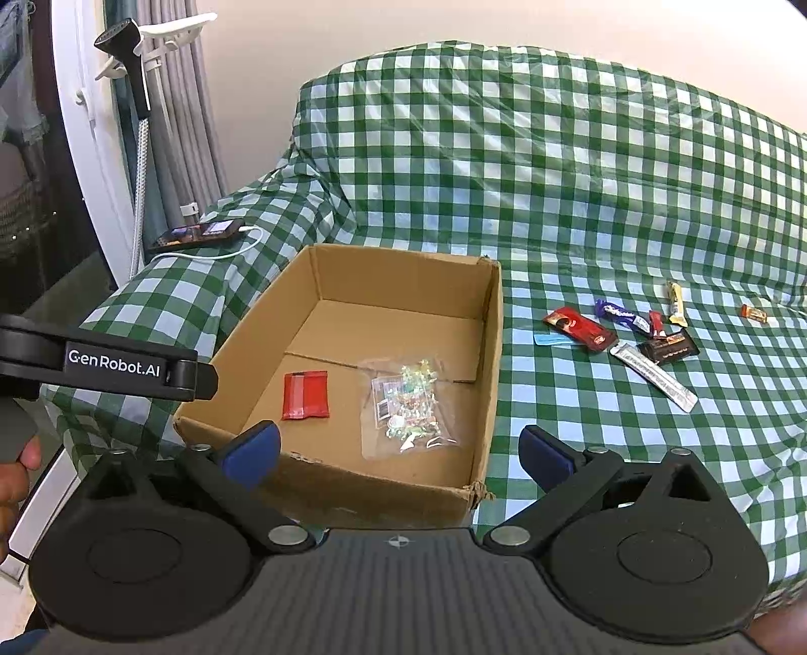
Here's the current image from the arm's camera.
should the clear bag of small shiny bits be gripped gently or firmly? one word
Gently

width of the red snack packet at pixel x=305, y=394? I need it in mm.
55

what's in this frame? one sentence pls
A black two-jawed gripper faces an open cardboard box holding a couple of packets, on a green-and-white checked cover with more small wrapped items scattered to the right.

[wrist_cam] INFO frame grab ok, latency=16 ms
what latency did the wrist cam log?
The wrist cam logged a latency of 16 ms.

